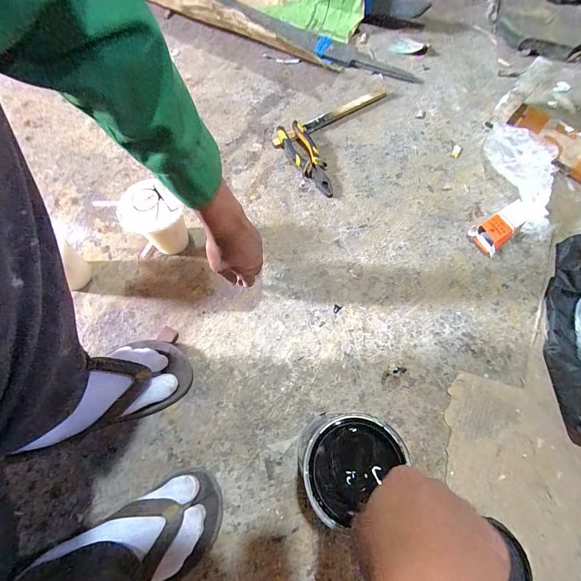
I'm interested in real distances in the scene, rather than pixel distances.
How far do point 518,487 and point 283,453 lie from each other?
1.050 ft

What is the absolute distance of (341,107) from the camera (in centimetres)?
68.2

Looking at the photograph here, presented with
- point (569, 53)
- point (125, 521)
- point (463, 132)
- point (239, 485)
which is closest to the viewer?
point (125, 521)

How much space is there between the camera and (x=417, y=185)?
2.013 feet

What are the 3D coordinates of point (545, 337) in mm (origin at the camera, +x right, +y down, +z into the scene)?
(409, 76, 503)

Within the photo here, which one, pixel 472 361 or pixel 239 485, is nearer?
pixel 239 485

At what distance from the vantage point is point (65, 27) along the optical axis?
18.6cm

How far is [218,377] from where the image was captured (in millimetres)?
467

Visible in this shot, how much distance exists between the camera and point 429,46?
776 mm

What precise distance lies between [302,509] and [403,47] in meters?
0.995

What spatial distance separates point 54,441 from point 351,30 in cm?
101.9

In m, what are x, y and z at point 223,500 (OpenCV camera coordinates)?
(-0.088, 0.273, 0.409)

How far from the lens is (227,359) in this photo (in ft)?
1.565

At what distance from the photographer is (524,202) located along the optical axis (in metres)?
0.572

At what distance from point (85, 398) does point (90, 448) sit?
3.24 inches

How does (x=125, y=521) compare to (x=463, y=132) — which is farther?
(x=463, y=132)

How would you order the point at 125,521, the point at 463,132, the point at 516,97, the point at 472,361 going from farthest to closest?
the point at 463,132, the point at 516,97, the point at 472,361, the point at 125,521

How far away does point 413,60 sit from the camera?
756 millimetres

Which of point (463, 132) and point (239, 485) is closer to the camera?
point (239, 485)

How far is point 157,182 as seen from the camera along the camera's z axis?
0.458 meters

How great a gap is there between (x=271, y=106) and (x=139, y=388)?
615mm

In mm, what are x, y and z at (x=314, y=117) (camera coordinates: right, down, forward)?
(51, -365, 662)

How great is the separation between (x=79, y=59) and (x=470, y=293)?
0.570 m
